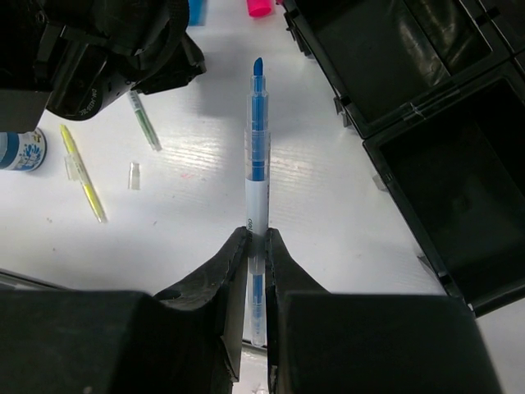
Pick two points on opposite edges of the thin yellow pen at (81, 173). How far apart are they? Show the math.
True size: about 14.2 cm
Endpoints: (61, 125), (103, 222)
Size in pixels = sqrt((103 - 61)^2 + (222 - 125)^2) = 106 px
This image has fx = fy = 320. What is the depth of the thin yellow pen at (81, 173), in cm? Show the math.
Distance from the camera = focal length * true size / size in pixels = 320 * 14.2 / 106 = 42.9 cm
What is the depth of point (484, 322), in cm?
30.4
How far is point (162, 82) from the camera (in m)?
0.299
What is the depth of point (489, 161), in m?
0.302
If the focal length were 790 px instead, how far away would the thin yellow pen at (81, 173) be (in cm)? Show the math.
Distance from the camera = focal length * true size / size in pixels = 790 * 14.2 / 106 = 105.8 cm
